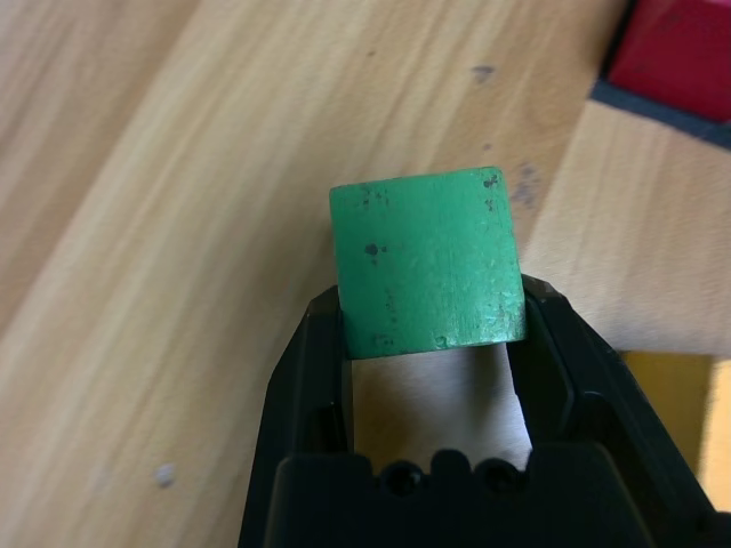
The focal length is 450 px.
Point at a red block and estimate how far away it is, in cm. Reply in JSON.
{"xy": [674, 54], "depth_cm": 13.1}
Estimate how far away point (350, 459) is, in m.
0.063
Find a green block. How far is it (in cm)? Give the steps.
Position in the image: (427, 254)
Opposite edges: (339, 275), (516, 251)
Span in the image = √((516 - 339)² + (275 - 251)²) = 179 px
Physical span ≈ 4.0 cm
Distance from the camera = focal length × physical span / span in the image = 450 × 4.0 / 179 = 10.1 cm
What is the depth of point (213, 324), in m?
0.143
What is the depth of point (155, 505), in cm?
13.4
